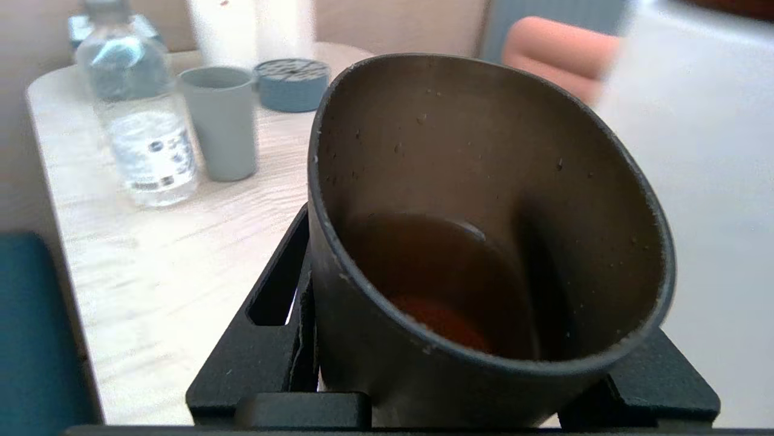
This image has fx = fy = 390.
If the robot clears objects from left to right in the image, which does it pick first, the cup @ (224, 149) or the blue seat @ (46, 404)?
the blue seat
Would sliding the cup @ (224, 149) leftward in the image start closing the horizontal gap to the blue seat @ (46, 404)?
yes
